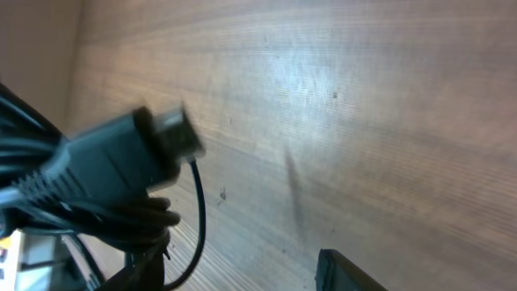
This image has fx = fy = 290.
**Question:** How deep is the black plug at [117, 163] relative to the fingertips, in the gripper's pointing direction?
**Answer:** Around 0.03 m.

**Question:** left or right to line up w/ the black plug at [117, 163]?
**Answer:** Left.

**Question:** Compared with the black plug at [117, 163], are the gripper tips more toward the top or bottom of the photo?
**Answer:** Bottom.

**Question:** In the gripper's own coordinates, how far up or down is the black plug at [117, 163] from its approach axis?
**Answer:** 0.02 m up.

